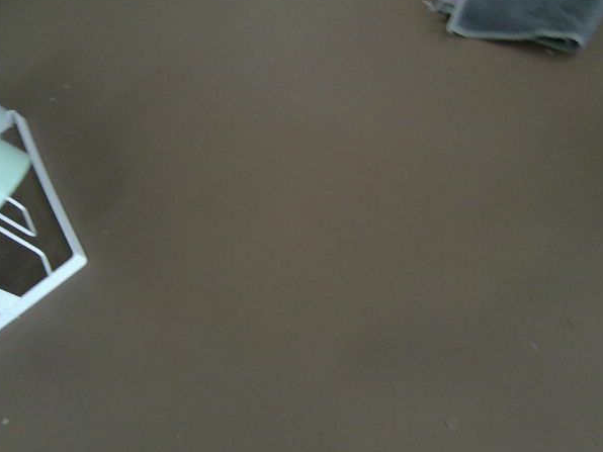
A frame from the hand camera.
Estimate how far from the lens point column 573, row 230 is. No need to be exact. About 12 in
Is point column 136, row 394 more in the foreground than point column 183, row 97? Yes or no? Yes
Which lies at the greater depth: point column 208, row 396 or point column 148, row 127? Point column 148, row 127
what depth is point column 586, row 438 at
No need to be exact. About 10 in
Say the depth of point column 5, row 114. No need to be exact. About 20 in
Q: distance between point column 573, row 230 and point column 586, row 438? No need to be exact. About 5 in
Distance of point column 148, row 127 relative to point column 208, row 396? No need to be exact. About 11 in
